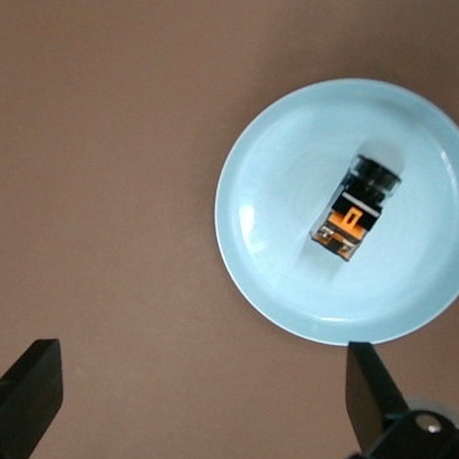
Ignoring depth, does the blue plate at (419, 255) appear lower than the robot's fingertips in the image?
no
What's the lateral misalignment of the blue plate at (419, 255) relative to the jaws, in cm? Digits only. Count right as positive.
+14.2
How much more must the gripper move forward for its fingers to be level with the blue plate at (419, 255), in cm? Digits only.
18.3
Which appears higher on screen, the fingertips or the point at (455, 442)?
the fingertips
